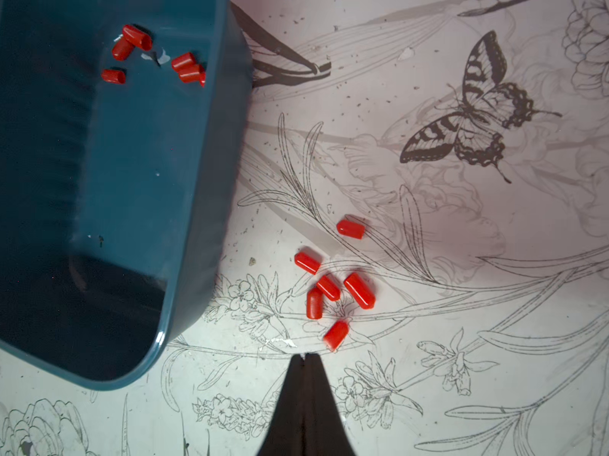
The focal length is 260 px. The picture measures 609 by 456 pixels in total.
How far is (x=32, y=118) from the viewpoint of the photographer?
0.184 meters

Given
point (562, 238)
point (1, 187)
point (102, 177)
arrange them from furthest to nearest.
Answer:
point (102, 177)
point (1, 187)
point (562, 238)

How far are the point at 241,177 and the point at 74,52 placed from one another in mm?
159

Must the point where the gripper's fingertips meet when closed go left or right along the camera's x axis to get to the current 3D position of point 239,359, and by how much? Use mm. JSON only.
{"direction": "left", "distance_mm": 51}

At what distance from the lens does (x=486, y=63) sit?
16.1cm

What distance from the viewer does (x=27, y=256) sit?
0.196 m

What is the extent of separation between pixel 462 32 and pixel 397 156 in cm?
8.4

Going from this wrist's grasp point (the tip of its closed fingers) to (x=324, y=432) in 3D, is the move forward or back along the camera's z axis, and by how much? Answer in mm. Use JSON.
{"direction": "back", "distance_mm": 34}

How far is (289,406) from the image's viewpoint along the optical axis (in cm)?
7.0

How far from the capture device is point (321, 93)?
18.4 cm

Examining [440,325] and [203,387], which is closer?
[440,325]

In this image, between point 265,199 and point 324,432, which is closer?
point 324,432

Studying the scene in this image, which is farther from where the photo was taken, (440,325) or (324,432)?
(440,325)

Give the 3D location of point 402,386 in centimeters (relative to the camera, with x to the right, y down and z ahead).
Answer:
(6.6, 9.9, 17.4)

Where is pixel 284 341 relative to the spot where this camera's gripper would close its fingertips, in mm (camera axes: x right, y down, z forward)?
(-15, 29, 95)

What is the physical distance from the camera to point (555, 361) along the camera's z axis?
0.509 feet

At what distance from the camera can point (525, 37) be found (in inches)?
6.17

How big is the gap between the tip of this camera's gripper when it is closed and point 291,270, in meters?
0.096

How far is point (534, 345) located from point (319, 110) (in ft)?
0.646

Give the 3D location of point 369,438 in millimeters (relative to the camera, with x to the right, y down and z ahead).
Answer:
(45, 135, 179)

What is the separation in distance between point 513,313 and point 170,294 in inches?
7.91

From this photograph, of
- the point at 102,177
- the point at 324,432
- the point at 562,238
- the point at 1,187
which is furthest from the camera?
the point at 102,177

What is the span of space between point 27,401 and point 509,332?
409 mm

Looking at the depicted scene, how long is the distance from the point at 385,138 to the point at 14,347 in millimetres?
265

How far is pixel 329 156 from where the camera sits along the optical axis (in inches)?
7.20

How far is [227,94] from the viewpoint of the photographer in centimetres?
14.6

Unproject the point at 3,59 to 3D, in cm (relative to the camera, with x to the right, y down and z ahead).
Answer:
(-19.6, -10.2, 16.5)
